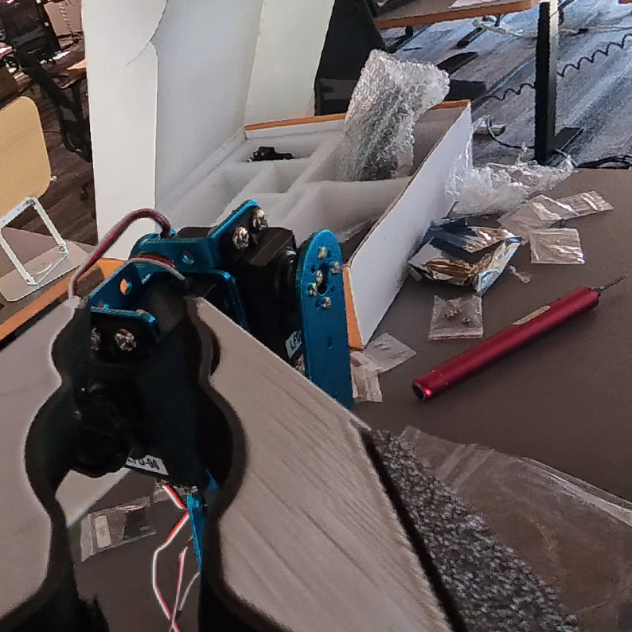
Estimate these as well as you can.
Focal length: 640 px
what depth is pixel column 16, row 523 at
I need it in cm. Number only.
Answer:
7.1
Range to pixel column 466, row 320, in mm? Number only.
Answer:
602
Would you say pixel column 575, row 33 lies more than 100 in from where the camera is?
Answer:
Yes.
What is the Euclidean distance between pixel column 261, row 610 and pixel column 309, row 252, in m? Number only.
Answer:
0.108
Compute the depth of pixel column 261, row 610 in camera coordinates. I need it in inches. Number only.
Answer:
2.7
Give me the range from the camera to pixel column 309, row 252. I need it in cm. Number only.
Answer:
16.5
